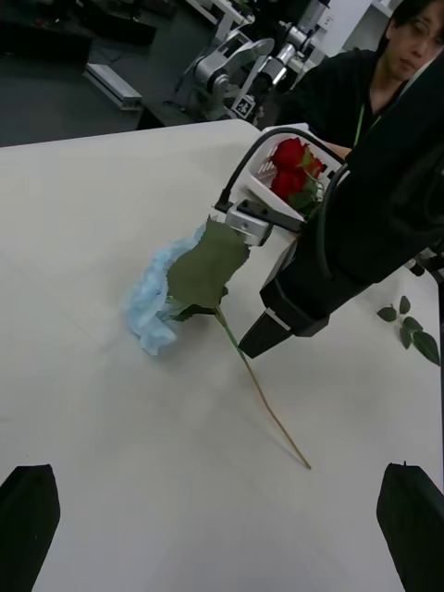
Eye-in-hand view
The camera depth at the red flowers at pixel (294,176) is 74.1 cm.
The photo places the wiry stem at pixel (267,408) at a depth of 41.1 cm.
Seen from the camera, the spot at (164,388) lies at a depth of 36.3 cm.
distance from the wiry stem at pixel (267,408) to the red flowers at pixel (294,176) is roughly 50.8 cm
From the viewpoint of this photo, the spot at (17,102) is 189.1 cm away.
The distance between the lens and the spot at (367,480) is 41.6 cm.
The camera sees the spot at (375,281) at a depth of 29.1 cm.
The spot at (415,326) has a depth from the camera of 72.3 cm.
